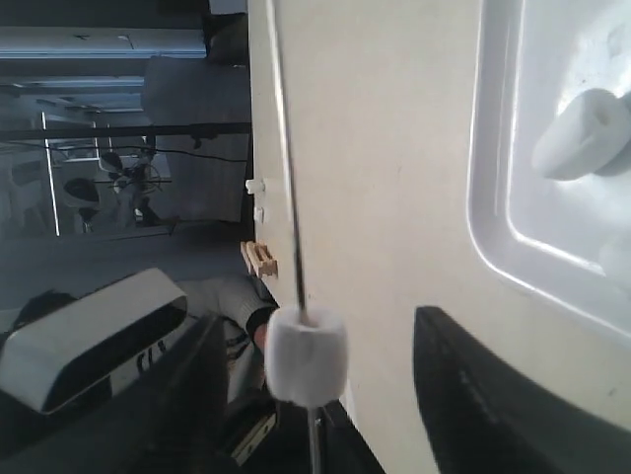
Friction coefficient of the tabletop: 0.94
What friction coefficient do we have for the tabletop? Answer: The tabletop's friction coefficient is 0.94.
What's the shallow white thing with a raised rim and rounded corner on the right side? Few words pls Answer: a white tray
Determine whether the tray seen at (493,197) is positioned at a distance of less than 10 cm from the camera. Return a boolean. Answer: False
Is pixel (175,224) in front of pixel (517,444), as seen from the camera? Return a boolean. Answer: False
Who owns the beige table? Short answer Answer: can't tell from the photo
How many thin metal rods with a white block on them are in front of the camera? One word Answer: One
Is pixel (383,403) more in the foreground than pixel (410,235)? Return a boolean. Answer: False
